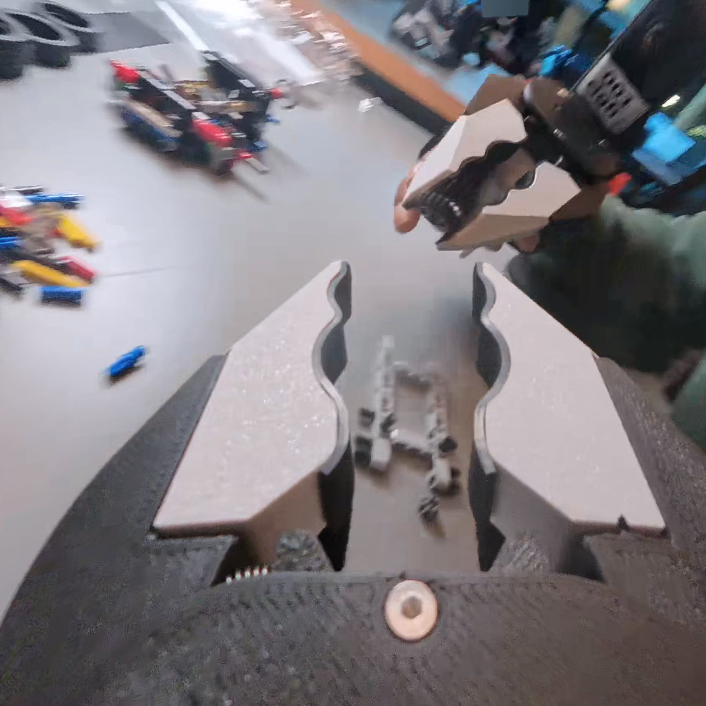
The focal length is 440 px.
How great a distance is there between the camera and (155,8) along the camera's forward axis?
15.57 inches

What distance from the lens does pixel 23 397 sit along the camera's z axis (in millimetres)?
172

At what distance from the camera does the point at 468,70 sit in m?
0.96

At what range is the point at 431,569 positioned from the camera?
19.0 cm

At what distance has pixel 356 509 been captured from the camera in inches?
7.62

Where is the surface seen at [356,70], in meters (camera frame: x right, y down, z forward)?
(0.010, -0.376, 0.551)

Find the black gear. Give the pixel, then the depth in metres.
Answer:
(438,213), 0.180 metres

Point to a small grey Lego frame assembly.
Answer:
(403, 420)

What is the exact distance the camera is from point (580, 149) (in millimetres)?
225

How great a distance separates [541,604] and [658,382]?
0.46 m

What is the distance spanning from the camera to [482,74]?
108.3cm

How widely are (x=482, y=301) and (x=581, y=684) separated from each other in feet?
0.28

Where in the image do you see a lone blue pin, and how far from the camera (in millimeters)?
[126, 362], 189 millimeters

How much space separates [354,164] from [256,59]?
0.487ft

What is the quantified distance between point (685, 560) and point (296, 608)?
0.05 meters

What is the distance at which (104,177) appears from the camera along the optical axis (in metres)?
0.26

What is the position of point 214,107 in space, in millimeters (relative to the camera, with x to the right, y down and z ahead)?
(-90, -169, 300)
